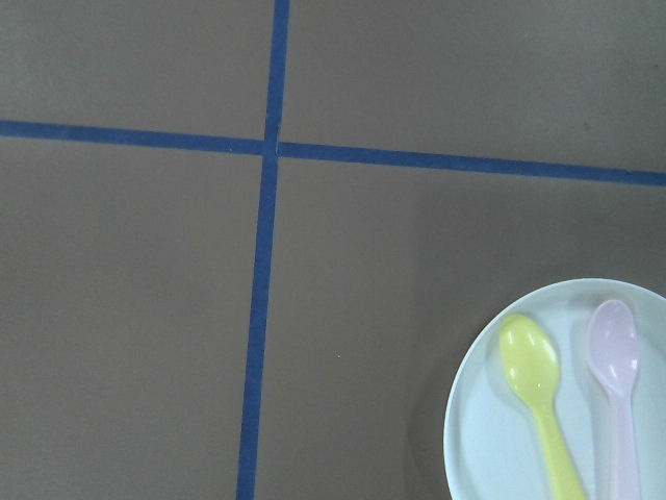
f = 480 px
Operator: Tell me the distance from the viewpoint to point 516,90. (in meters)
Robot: 0.319 m
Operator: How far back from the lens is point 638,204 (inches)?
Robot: 12.5 in
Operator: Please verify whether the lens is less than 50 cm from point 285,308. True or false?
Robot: true
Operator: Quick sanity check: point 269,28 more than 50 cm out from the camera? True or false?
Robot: false
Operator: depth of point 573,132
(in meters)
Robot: 0.319 m
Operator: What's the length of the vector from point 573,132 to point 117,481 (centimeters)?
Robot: 35.2 cm
